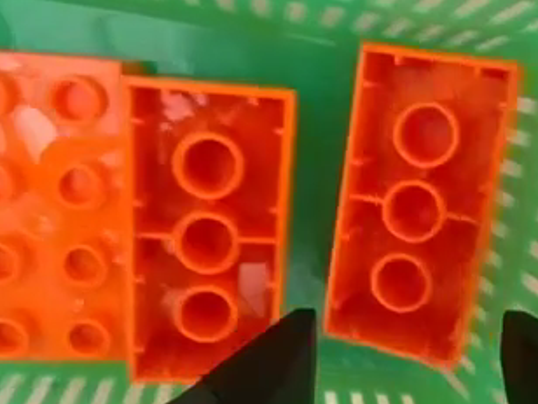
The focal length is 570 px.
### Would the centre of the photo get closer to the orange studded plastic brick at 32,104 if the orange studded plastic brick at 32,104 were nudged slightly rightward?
Yes.

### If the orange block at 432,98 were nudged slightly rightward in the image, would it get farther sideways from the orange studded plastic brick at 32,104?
Yes.

